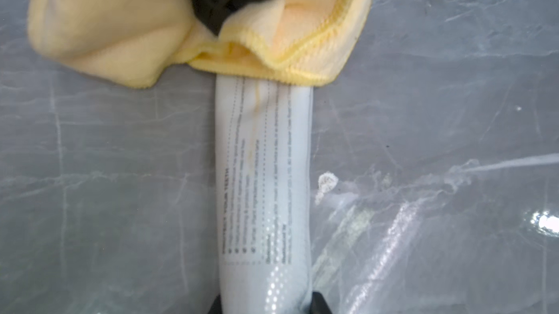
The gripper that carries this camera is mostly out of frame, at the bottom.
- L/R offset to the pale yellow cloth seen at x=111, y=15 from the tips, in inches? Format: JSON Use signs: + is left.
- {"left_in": 2.0}
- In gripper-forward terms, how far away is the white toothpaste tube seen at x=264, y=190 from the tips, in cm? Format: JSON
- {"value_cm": 1.3}
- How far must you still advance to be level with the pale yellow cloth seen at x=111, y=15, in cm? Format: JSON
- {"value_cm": 3.5}
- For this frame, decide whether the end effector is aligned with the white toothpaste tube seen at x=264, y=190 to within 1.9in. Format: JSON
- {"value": true}
